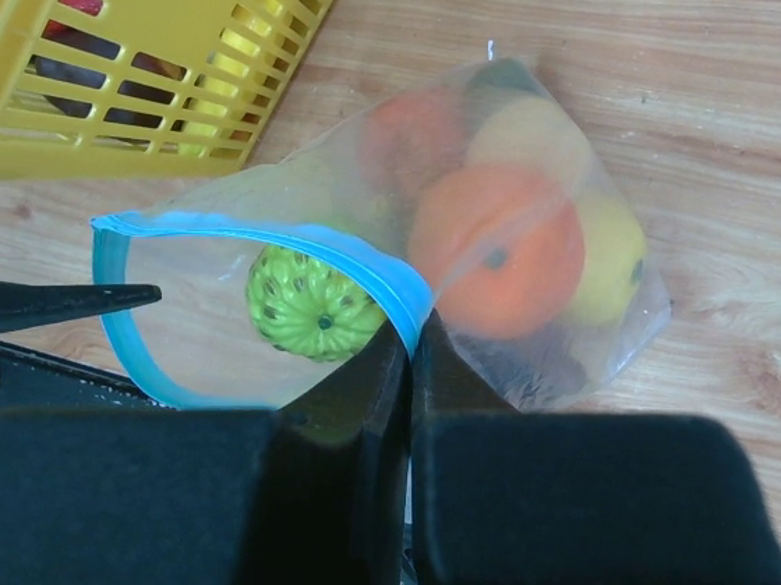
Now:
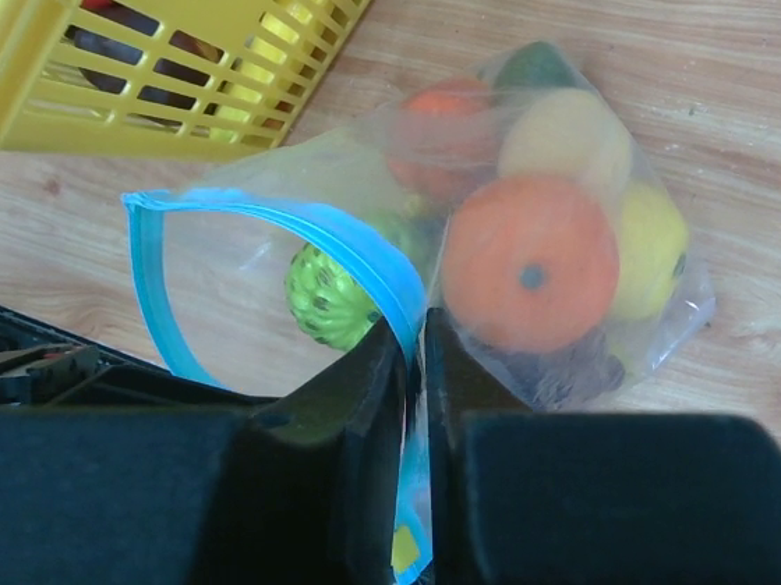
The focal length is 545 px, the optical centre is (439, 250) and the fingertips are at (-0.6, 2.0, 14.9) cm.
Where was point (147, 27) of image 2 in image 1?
[108, 51]
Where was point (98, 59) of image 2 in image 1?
[62, 85]
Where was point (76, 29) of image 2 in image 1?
[38, 58]
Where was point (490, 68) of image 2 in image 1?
[456, 80]
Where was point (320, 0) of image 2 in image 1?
[278, 13]
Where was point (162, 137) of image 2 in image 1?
[131, 156]
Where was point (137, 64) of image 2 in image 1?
[101, 88]
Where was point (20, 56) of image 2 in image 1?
out of view
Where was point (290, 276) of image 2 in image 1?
[247, 287]
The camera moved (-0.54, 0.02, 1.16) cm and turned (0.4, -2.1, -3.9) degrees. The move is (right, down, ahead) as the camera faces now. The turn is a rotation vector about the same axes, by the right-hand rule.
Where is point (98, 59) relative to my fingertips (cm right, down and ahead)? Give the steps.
In image 1: (62, 85)
Lens distortion: small
With the camera's turn undone = (62, 85) rotated by (-0.4, 2.1, 3.9) degrees = (103, 69)
Disparity in y = 69 − 59 = 10 px
Pixels from centre = 69 − 250 = -181 px
Depth = (focal length × move down − pixels from centre × move ahead) / disparity = (545 × 0.02 − (-181) × 1.16) / 10 = (10.9 − (-209.96)) / 10 = 220.86 / 10 = 22.1 cm
Right of the camera ≈ -14.0 cm
Down from the camera ≈ -7.9 cm
From the fingertips = (right, down, depth) − fingertips = (-14.0, -7.9, 22.1) − (-0.6, 2.0, 14.9) = (-13.4, -9.9, 7.2) cm
Between the fingers? no
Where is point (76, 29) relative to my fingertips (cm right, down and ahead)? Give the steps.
In image 1: (38, 58)
Lens distortion: too large to triangulate
Depth ≈ 22.1 cm
Right of the camera ≈ -15.0 cm
Down from the camera ≈ -9.1 cm
From the fingertips = (right, down, depth) − fingertips = (-15.0, -9.1, 22.1) − (-0.6, 2.0, 14.9) = (-14.4, -11.1, 7.2) cm
Between the fingers? no
